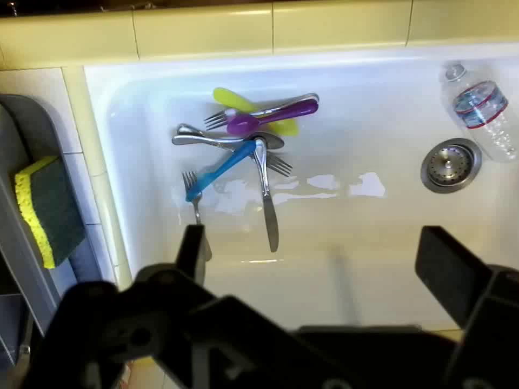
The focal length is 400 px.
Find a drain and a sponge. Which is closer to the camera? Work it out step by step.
Drain: at (450, 164), depth ~ 71.9 cm
Sponge: at (51, 210), depth ~ 47.4 cm
Compare the depths: 47.4 < 71.9
Closer to the camera: sponge
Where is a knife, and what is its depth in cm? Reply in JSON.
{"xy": [270, 216], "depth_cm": 76.8}
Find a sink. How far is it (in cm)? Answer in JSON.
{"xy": [361, 221], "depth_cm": 77.7}
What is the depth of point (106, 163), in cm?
53.6
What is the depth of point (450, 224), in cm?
78.0
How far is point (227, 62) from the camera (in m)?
0.480
